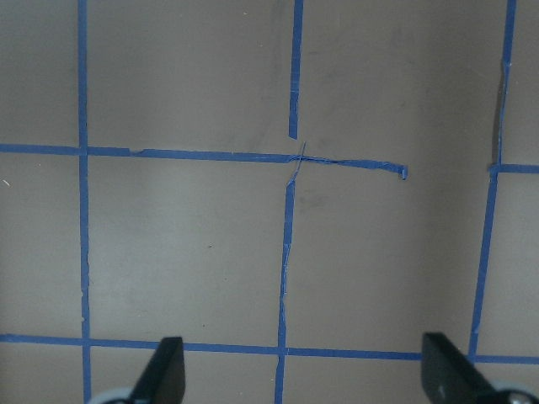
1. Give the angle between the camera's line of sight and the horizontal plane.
83 degrees
